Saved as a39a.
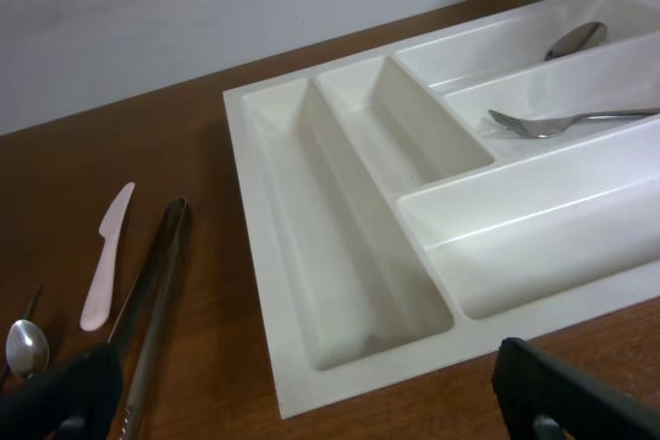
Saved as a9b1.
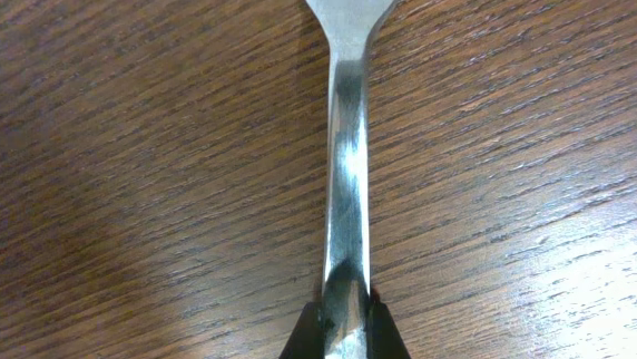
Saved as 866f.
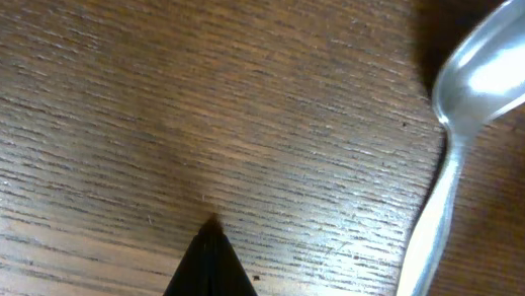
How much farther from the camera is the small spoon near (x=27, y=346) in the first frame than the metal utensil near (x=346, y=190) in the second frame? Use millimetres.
177

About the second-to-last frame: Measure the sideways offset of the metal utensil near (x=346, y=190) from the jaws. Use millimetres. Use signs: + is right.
1

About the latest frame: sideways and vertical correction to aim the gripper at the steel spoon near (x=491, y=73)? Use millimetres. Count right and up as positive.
[64, 52]

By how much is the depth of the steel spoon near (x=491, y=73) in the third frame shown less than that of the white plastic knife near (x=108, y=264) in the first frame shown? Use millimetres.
251

